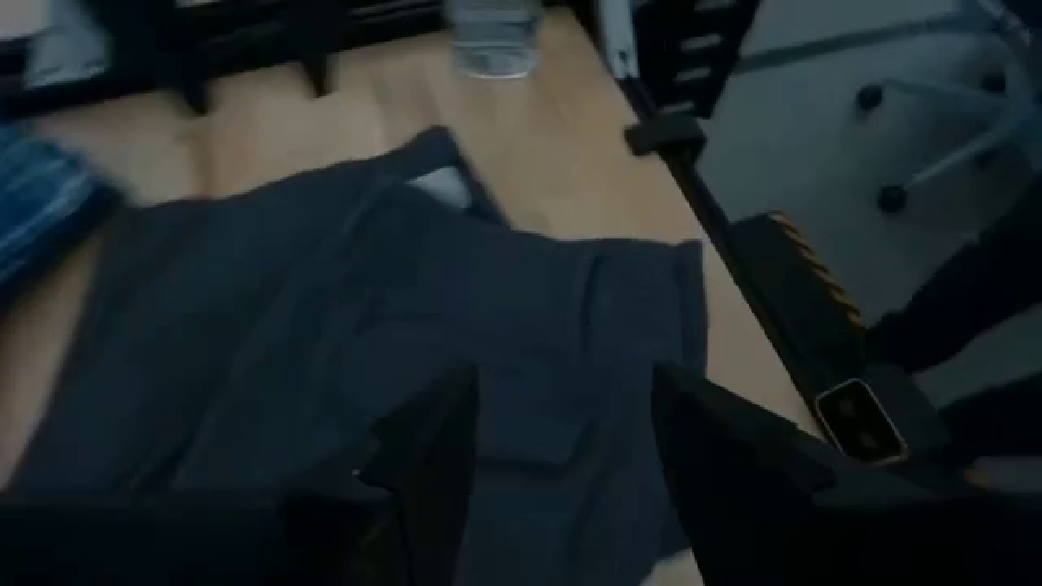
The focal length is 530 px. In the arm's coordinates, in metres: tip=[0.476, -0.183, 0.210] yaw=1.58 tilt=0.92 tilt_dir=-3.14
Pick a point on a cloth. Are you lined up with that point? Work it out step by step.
Cloth: at (560, 472)
Going straight down, the gripper lands at: (549, 522)
Gap right in the picture ≈ 0.005 m
Gap up in the picture ≈ 0.020 m
Picture right, in the arm's axes = (cos(yaw), sin(yaw)) = (cos(1.58), sin(1.58)) = (-0.009, 1.000)
Picture up, in the arm's axes = (-sin(yaw), cos(yaw)) = (-1.000, -0.009)
Move = gap right × picture right + gap up × picture up = 0.005 × (-0.009, 1.000) + 0.020 × (-1.000, -0.009) = (-0.020, 0.005) m
Target = tip + move = (0.476, -0.183) + (-0.020, 0.005) = (0.456, -0.178) m
Length of the move = √((-0.020)² + 0.005²) = 0.021 m
Lined up (within 0.02 m)? 0.021 ≥ 0.02, so no
